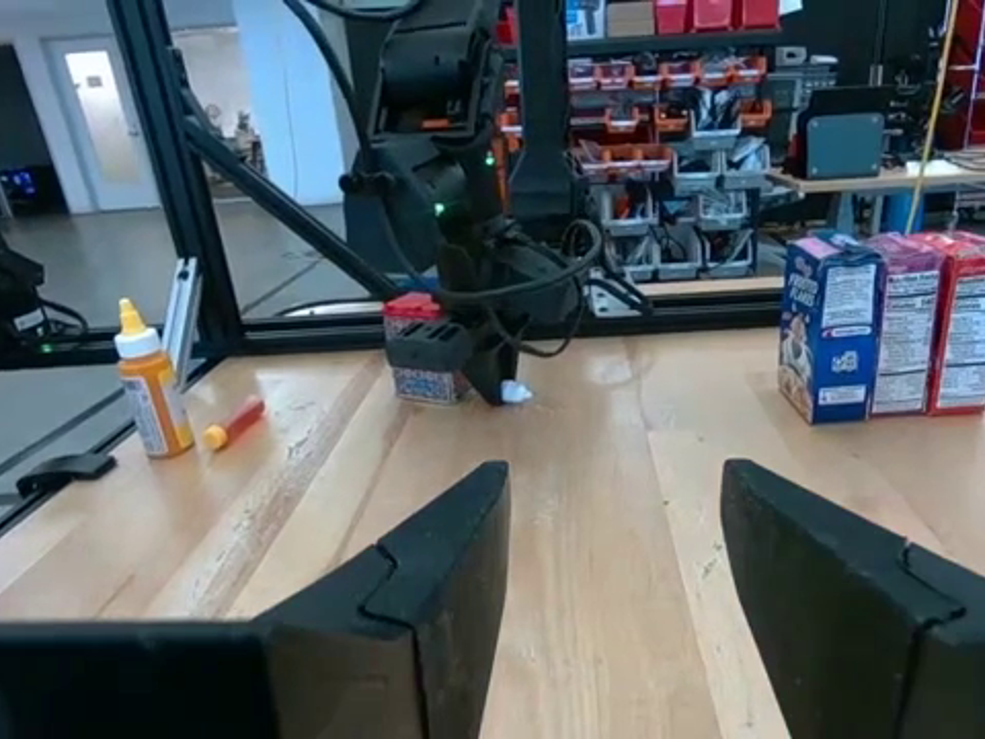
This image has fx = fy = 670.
Q1. Longest side of the small bottle seen at (146, 370) — how long?
A) 5.7 cm
B) 11.9 cm
A1. B

Q2. What's the depth to the small bottle seen at (146, 370)?
A) 101.8 cm
B) 22.3 cm
C) 10.4 cm
D) 47.7 cm
A2. D

